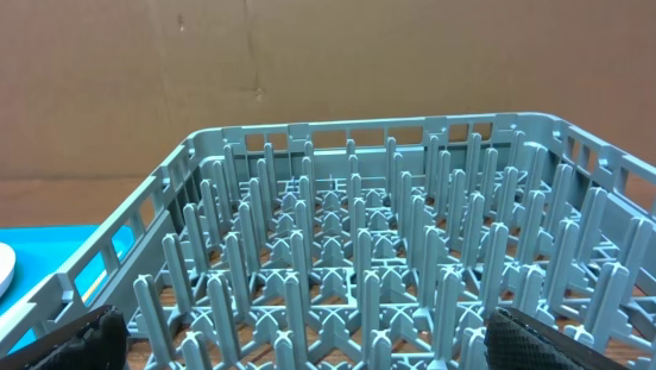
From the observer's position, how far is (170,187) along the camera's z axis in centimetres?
42.6

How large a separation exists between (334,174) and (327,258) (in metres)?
0.181

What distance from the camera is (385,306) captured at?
324mm

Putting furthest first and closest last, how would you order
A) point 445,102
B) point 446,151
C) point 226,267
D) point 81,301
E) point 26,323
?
point 445,102 → point 446,151 → point 226,267 → point 81,301 → point 26,323

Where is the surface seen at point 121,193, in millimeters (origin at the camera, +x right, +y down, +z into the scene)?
(-333, 13, 602)

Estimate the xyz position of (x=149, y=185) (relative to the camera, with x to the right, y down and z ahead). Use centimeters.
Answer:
(-18.1, 0.0, 37.9)

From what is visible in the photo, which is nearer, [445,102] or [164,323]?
[164,323]

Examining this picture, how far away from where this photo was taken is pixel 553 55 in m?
0.551

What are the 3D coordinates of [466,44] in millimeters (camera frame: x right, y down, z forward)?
(193, -196, 548)

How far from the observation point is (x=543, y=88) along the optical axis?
1.868 feet

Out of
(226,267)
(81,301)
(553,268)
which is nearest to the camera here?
(81,301)

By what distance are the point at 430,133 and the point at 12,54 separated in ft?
2.146

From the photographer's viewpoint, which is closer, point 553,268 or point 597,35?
point 553,268

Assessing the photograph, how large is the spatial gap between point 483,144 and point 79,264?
0.493m

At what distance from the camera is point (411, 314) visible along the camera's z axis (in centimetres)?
31.8

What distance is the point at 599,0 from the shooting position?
52.1cm

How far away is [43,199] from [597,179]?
2.520ft

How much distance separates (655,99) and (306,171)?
0.506 m

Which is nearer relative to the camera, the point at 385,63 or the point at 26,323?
the point at 26,323

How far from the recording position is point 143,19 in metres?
0.546

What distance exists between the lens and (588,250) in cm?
37.7

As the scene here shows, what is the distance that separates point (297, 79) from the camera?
576mm

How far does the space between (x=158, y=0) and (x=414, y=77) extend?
38.4 centimetres
